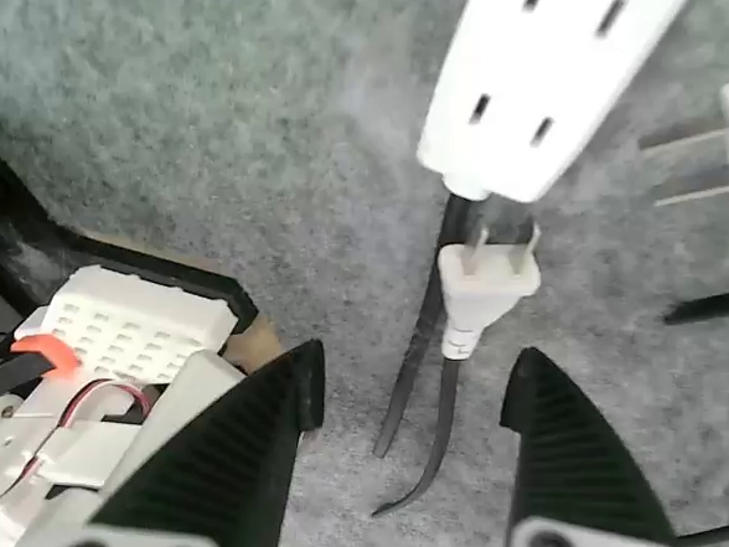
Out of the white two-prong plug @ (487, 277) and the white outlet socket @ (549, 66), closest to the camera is the white outlet socket.
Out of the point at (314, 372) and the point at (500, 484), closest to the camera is the point at (314, 372).
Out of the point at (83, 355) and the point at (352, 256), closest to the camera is the point at (352, 256).
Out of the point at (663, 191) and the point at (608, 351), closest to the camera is the point at (663, 191).
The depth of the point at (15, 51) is 15.0 cm.
